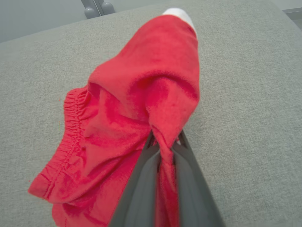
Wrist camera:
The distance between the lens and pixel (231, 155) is 15.8 centimeters.
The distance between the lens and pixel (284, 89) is 18.2 centimeters.
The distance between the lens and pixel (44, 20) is 56.6 centimeters.
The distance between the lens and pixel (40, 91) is 22.7 centimeters.
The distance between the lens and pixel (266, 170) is 14.8 centimeters.
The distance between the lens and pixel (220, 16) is 25.5 centimeters.
